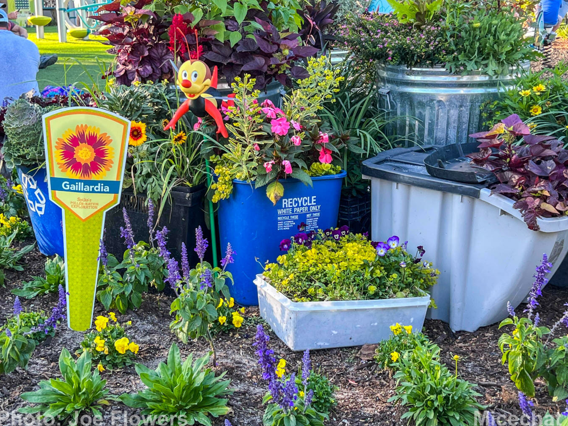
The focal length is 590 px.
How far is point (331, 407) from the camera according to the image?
225cm

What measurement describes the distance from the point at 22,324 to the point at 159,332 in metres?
0.61

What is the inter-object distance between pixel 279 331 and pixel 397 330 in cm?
55

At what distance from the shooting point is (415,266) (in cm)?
274

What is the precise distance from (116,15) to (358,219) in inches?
73.1

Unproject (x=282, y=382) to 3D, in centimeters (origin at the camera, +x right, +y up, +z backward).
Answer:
(-1, -58, -202)

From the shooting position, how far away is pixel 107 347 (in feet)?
8.11

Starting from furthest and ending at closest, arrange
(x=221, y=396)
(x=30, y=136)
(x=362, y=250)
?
(x=30, y=136) → (x=362, y=250) → (x=221, y=396)

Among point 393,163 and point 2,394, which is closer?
point 2,394

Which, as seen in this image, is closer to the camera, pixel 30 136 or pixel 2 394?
pixel 2 394

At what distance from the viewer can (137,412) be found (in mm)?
2203

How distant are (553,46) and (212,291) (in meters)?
10.6

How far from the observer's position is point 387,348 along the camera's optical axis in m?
2.45

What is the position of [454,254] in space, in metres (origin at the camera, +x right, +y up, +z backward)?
(0.79, -0.20, -2.77)

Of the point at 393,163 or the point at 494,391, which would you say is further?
the point at 393,163

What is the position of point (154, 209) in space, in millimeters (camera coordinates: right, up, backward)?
(-679, 17, -3107)

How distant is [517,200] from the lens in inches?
98.2

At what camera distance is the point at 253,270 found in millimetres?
3048

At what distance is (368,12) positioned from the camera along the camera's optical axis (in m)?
3.97

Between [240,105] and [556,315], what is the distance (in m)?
1.85

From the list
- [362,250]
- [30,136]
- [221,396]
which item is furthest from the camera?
[30,136]

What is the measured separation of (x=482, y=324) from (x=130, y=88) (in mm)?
2135

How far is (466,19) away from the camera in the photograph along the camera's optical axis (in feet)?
11.7
